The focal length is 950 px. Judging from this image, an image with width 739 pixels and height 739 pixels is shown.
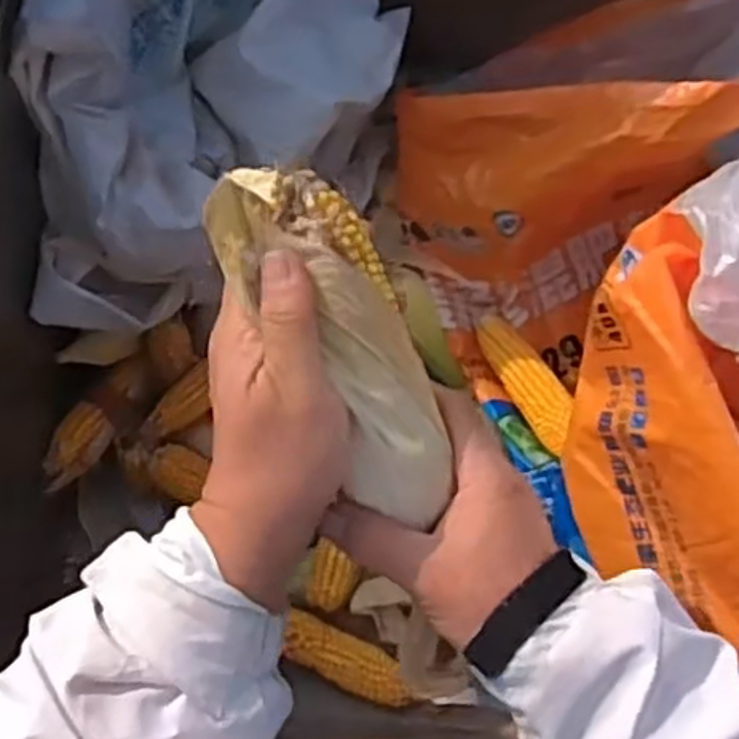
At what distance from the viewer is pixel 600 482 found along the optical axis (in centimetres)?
77.9

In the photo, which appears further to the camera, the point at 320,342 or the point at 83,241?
the point at 83,241

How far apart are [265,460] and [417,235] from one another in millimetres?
660

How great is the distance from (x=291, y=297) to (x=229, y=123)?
610mm

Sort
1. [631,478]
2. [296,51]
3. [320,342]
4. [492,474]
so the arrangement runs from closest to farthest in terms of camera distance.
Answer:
[320,342] < [492,474] < [631,478] < [296,51]

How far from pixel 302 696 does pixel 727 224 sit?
599 millimetres

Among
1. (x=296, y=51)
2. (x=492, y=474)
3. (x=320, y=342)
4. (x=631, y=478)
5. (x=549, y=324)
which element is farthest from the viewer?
(x=549, y=324)

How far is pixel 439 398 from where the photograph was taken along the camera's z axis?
45.3cm

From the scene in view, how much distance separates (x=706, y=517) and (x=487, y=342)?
358 millimetres

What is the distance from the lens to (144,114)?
3.041 feet

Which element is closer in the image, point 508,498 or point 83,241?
point 508,498

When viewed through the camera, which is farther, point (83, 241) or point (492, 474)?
point (83, 241)

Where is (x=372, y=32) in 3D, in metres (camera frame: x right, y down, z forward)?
(0.003, -0.331, 0.920)

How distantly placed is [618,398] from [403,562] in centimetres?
36.4

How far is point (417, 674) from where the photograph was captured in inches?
19.04

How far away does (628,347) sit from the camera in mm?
713

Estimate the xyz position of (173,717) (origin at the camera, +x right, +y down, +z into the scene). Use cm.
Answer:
(-7.7, 13.5, 37.5)

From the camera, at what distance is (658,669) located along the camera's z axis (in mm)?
404

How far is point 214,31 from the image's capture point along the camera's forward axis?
927mm

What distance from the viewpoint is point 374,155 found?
40.97 inches

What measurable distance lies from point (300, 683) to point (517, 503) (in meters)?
0.573

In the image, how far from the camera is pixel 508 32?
3.288ft

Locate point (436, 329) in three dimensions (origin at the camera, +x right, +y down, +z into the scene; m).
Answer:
(0.069, -0.042, 0.979)
